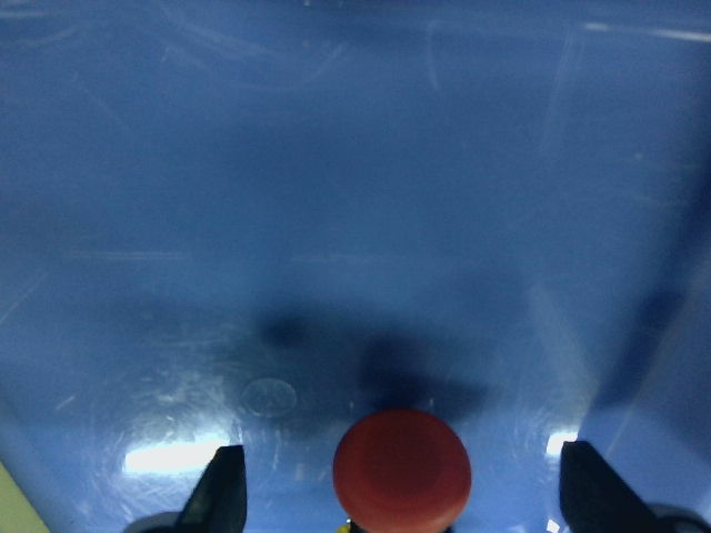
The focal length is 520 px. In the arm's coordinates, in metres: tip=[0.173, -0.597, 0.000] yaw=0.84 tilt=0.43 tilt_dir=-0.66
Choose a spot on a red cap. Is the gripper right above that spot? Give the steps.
Red cap: at (401, 463)
Going straight down, the gripper lands at: (396, 433)
Gap right in the picture ≈ -0.001 m
Gap up in the picture ≈ 0.013 m (measured in the arm's xy plane; from this camera angle, the point appears below the landing spot)
Picture right, in the arm's axes = (cos(yaw), sin(yaw)) = (cos(0.84), sin(0.84)) = (0.667, 0.745)
Picture up, in the arm's axes = (-sin(yaw), cos(yaw)) = (-0.745, 0.667)
Move = gap right × picture right + gap up × picture up = -0.001 × (0.667, 0.745) + 0.013 × (-0.745, 0.667) = (-0.010, 0.008) m
Goal = tip + move = (0.173, -0.597) + (-0.010, 0.008) = (0.163, -0.589) m
Length of the move = √((-0.010)² + 0.008²) = 0.013 m
Lined up (within 0.02 m)? 0.013 < 0.02, so yes
